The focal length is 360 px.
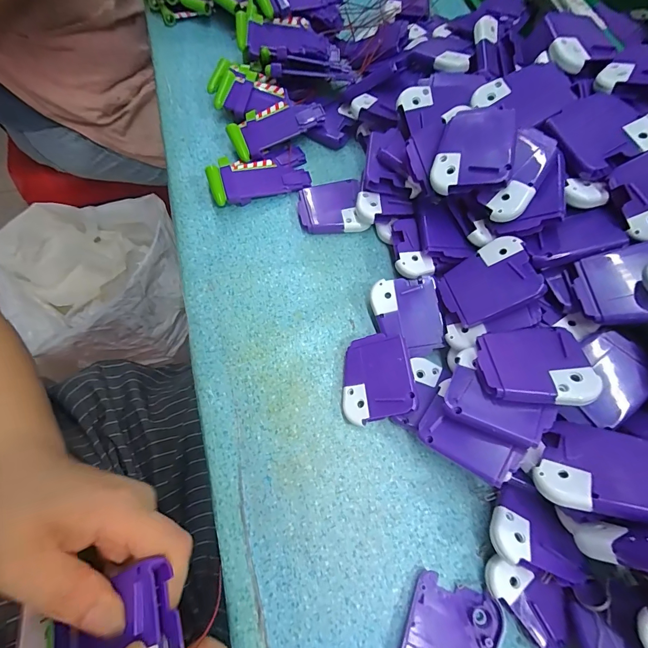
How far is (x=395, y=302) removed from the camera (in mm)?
280

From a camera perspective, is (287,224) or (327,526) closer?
(327,526)

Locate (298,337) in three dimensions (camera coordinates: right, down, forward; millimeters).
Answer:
(-20, 11, 288)

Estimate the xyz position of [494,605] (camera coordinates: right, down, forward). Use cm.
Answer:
(10.5, 17.3, 22.3)

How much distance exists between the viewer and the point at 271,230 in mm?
326

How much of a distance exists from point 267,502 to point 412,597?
107 mm

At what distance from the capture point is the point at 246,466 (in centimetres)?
25.5

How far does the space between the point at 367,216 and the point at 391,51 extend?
19.2 centimetres

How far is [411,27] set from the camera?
0.38 m

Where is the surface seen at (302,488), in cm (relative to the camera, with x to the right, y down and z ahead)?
(-1.5, 11.4, 25.1)

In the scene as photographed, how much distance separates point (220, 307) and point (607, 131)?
0.988ft

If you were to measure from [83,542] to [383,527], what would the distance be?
17.3 centimetres

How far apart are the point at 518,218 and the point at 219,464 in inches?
10.63

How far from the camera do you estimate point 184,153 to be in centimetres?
35.5

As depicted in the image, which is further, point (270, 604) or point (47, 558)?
point (270, 604)

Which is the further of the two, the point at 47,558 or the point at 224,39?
the point at 224,39

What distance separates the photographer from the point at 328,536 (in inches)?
9.46

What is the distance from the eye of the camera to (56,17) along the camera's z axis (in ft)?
1.56

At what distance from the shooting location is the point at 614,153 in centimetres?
23.4

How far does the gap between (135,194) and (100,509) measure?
26.94 inches

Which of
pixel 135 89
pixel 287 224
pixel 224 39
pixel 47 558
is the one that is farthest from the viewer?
pixel 135 89

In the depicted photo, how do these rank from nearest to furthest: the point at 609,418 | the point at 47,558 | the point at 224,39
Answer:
the point at 47,558, the point at 609,418, the point at 224,39

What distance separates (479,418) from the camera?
0.22 metres
